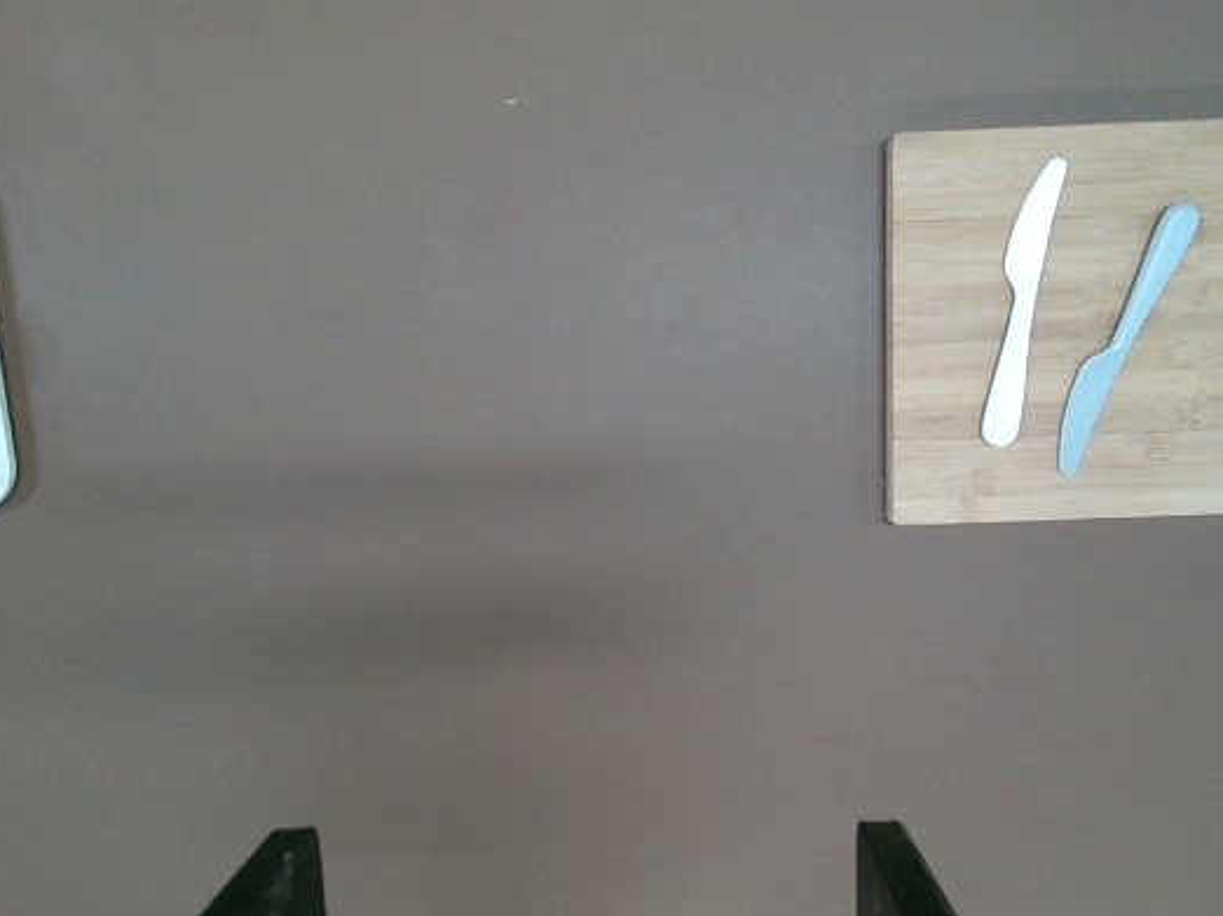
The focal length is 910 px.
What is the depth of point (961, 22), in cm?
53.8
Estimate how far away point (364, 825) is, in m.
0.626
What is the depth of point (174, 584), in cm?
60.1
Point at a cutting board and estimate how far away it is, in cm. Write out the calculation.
Pixel: (1198, 436)
Opposite edges: (1134, 121), (1147, 515)
Size in the image = √((1147 - 1134)² + (515 - 121)²) = 394 px
Real size ≈ 23.9 cm
Depth = focal length × real size / size in the image = 910 × 23.9 / 394 = 55.2 cm
